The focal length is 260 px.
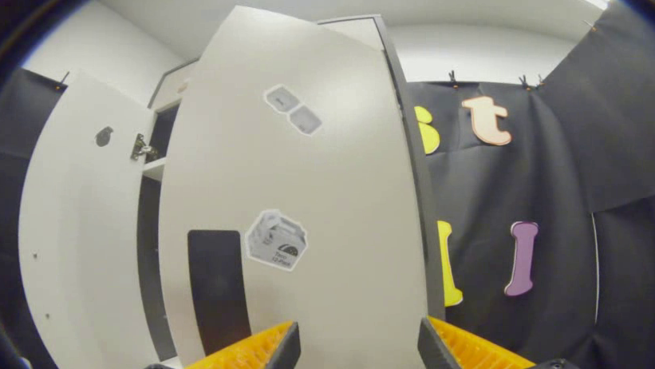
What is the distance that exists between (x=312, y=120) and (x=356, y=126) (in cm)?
5.2

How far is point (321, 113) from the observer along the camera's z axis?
0.948ft

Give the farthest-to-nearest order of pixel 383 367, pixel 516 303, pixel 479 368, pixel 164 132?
1. pixel 516 303
2. pixel 164 132
3. pixel 383 367
4. pixel 479 368

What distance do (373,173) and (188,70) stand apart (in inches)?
19.97

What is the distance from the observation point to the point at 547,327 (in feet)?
1.78

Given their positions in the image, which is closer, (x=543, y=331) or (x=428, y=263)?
(x=428, y=263)

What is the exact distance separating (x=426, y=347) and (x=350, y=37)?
0.47 metres

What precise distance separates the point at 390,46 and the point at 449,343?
1.528 ft

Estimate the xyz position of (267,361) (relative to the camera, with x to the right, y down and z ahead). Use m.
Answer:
(-0.032, 0.093, 0.092)

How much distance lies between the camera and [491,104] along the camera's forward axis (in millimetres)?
862

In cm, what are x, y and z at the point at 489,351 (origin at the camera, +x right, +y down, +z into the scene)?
(7.4, 8.4, 7.5)

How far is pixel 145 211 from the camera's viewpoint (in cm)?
41.5

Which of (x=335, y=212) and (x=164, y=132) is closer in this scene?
(x=335, y=212)

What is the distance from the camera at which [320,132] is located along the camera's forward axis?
0.28m

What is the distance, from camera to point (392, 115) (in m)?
0.31

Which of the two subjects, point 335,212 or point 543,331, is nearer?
point 335,212

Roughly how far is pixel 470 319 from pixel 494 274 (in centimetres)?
19.5

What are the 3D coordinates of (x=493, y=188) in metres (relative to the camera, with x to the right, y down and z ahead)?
(0.561, -0.007, 0.742)

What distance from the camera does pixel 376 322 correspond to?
0.22m

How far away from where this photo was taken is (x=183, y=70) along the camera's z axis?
47.5 cm

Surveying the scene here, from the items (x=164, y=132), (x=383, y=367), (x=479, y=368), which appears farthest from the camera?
(x=164, y=132)

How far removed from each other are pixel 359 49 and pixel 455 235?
661 mm

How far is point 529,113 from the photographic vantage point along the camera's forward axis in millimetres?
804
